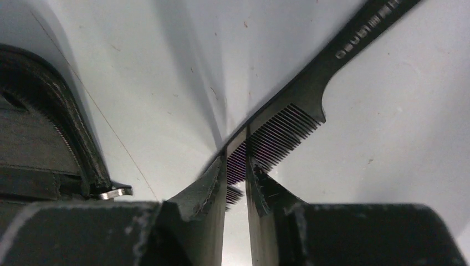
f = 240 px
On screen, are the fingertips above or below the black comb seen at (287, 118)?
Below.
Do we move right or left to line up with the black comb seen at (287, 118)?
Right.
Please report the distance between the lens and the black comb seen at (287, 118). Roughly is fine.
Approximately 0.13 metres.
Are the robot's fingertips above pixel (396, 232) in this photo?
Yes.
